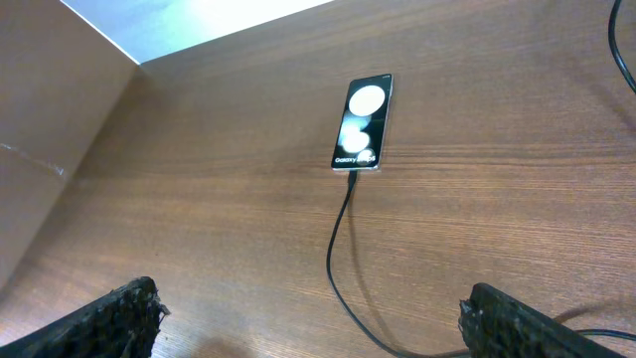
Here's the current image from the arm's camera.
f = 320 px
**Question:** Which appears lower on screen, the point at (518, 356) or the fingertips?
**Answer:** The point at (518, 356) is lower in the shot.

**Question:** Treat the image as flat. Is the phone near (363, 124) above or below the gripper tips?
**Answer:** In the image, the phone near (363, 124) is above the gripper tips.

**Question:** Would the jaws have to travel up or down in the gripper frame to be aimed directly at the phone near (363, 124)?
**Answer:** You'd move down.

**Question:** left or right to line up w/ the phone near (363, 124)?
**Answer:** Right, that's it.

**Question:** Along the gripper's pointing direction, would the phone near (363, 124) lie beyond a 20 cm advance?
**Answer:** Yep

